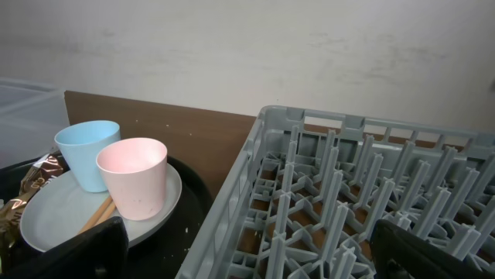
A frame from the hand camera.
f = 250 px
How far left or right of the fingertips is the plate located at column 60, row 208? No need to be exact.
About 10 inches left.
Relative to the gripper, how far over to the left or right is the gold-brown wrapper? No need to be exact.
Approximately 11 inches left.
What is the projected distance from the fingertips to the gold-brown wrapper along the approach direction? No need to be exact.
Around 9 inches forward.
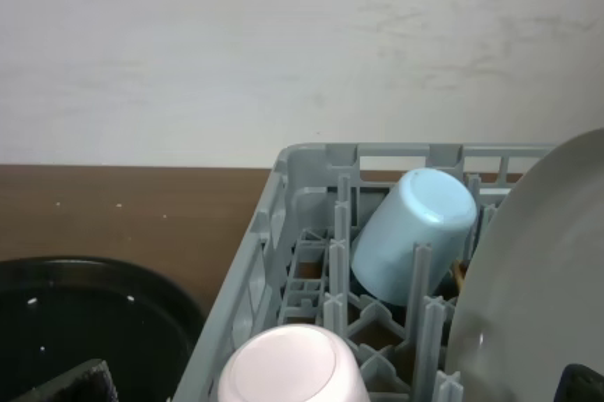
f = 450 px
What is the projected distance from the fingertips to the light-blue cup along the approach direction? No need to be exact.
Around 8 inches forward.
